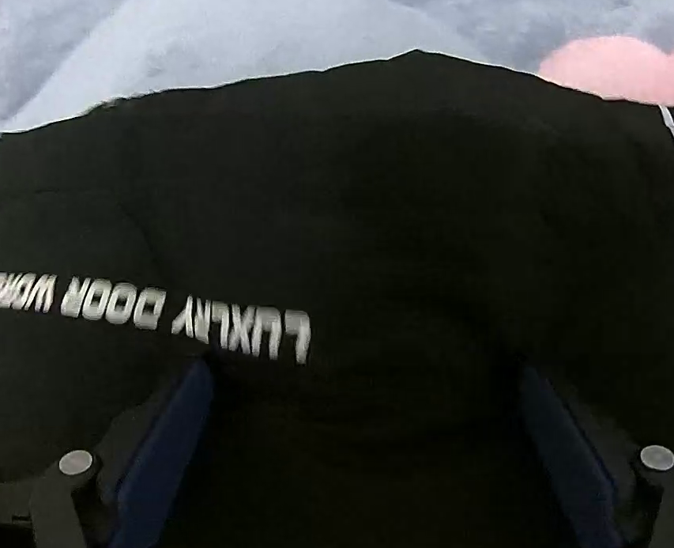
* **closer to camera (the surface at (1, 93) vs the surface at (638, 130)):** The surface at (638, 130)
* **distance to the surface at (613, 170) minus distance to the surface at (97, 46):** -117 millimetres
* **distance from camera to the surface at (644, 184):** 116 millimetres
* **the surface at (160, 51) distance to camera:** 218 millimetres
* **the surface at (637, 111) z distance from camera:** 124 millimetres
